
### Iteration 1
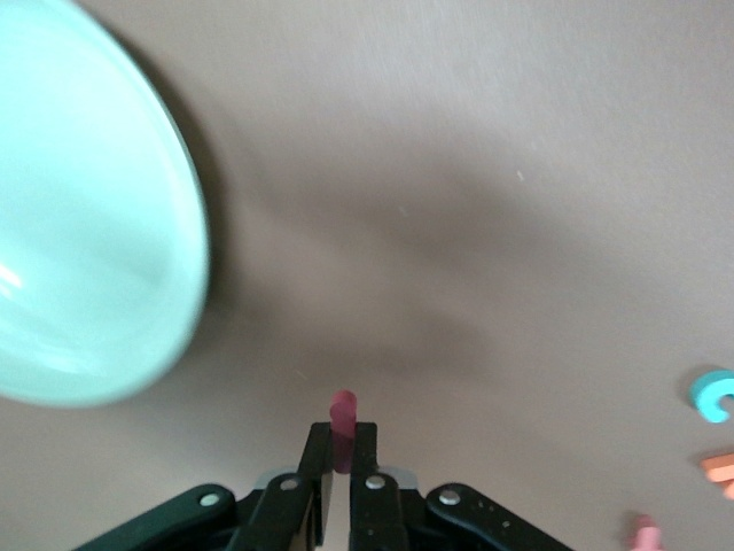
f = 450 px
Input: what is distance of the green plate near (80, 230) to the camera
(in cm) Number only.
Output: 21.6
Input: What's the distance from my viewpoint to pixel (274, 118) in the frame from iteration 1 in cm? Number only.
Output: 19.1
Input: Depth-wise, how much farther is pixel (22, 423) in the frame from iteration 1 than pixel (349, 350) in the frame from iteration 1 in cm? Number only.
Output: 4.8

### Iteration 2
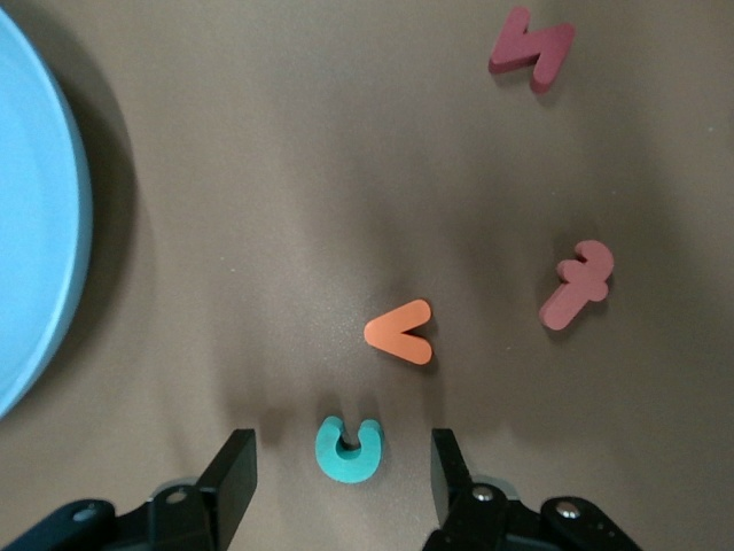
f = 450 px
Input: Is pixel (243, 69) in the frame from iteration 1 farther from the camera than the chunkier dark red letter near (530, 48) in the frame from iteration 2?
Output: Yes.
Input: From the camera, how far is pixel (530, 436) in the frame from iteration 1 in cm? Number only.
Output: 23.2
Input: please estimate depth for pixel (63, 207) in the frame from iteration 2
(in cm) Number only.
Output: 16.9
